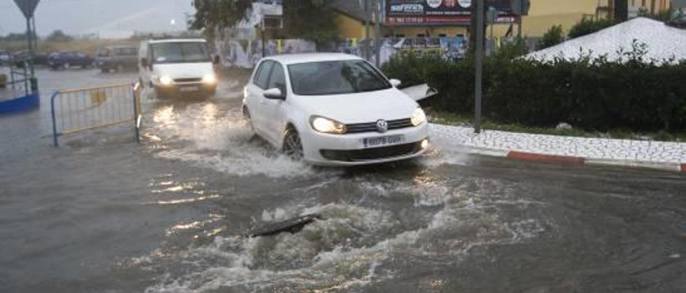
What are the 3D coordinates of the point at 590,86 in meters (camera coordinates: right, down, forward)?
(4.02, -0.97, 11.44)

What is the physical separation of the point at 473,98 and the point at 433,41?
2047cm

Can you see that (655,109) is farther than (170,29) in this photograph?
No

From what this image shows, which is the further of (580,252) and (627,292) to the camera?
(580,252)

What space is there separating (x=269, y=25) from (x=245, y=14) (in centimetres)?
1238

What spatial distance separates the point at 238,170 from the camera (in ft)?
31.8

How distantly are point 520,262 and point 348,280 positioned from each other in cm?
143

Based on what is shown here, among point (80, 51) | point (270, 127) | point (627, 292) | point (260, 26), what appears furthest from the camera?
point (80, 51)

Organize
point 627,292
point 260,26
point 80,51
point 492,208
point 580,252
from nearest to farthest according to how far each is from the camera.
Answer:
point 627,292, point 580,252, point 492,208, point 260,26, point 80,51

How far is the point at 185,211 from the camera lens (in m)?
7.62

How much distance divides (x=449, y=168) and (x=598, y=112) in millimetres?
3533

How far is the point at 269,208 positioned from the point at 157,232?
50.6 inches

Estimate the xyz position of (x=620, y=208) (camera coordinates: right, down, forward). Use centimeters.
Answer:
(291, 65, 738)

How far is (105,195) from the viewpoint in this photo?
8.47m

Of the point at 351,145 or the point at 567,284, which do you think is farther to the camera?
the point at 351,145

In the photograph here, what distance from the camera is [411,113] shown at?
9211 millimetres

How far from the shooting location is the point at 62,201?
27.0 feet

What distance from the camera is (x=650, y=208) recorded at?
7355mm

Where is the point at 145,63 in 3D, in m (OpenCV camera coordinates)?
(-6.13, -2.57, 21.84)

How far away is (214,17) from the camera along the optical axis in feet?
127

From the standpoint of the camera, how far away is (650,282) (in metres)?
5.23

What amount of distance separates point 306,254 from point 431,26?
3625cm

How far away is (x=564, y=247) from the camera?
6062 millimetres
